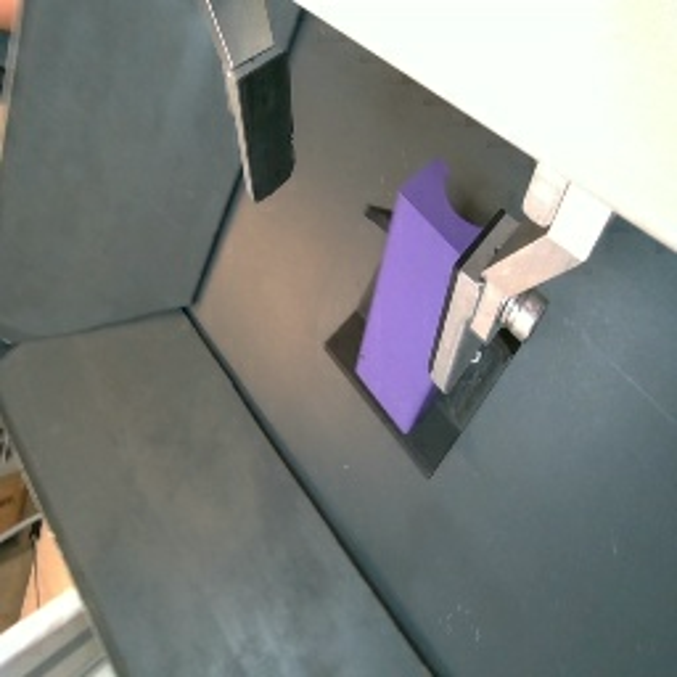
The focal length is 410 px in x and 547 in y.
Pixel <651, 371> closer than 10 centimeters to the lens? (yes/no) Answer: no
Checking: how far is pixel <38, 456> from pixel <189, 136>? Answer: 299 millimeters
